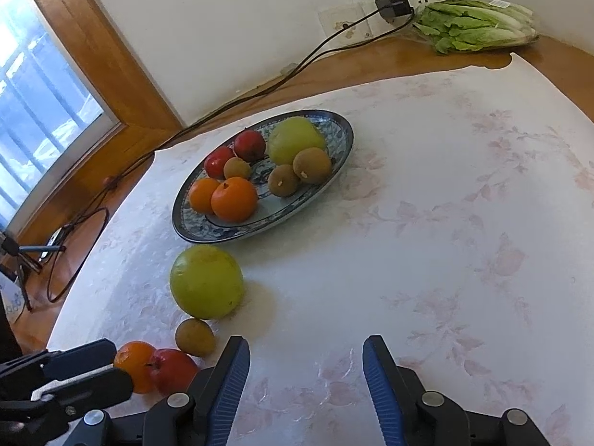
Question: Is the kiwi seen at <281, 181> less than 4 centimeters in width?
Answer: Yep

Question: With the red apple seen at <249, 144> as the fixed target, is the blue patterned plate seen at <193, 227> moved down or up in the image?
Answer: Up

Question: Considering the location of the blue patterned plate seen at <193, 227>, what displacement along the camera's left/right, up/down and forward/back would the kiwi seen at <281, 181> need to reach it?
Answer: 7.8 centimeters to the left, 2.8 centimeters down, 3.0 centimeters forward

